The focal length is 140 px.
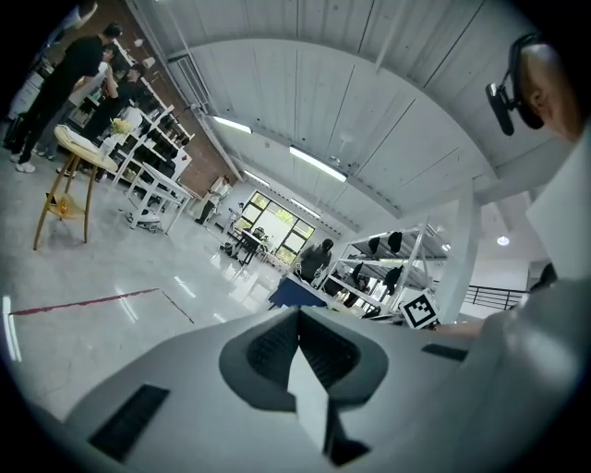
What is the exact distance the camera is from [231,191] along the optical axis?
4.635m

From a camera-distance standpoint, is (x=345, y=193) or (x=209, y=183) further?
(x=209, y=183)

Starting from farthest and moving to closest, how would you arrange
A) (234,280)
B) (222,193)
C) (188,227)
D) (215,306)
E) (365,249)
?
(222,193) → (188,227) → (365,249) → (234,280) → (215,306)

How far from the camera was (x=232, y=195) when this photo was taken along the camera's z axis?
15.146 ft

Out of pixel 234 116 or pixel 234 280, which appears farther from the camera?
pixel 234 116

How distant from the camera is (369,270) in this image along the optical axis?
6.488 feet

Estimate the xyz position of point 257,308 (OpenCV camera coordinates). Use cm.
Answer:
(-56.7, 105.1, 188.2)

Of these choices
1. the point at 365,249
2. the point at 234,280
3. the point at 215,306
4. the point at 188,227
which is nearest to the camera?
the point at 215,306

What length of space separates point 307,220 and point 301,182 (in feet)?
4.036

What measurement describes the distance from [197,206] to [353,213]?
5268 millimetres

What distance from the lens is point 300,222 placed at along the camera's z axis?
4.560 m

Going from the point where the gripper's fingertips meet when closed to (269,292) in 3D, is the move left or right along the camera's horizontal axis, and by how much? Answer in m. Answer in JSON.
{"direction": "left", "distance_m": 0.564}

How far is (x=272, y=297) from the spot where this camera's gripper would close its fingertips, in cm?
189.9

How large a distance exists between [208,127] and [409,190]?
5.311m

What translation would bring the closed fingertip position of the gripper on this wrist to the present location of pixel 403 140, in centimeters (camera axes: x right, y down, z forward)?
(139.1, -130.7, 122.7)

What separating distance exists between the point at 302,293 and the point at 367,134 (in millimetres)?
2442

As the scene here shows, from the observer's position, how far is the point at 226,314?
52.12 inches

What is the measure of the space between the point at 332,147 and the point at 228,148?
4053mm

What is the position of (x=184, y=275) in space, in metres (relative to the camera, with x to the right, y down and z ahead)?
(-1.337, 0.469, 1.381)

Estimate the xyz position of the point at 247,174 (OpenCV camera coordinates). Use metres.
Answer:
(-1.722, -2.260, 4.634)

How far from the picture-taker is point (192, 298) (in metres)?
1.158

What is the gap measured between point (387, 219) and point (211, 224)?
543.6 centimetres

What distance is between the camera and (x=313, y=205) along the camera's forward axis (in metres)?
4.391

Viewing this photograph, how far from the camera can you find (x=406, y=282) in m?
1.447

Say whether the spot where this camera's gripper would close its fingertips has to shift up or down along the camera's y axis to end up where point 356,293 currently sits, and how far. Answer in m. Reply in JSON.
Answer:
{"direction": "down", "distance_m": 0.644}

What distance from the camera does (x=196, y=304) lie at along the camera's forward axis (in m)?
1.132

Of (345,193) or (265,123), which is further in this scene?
(345,193)
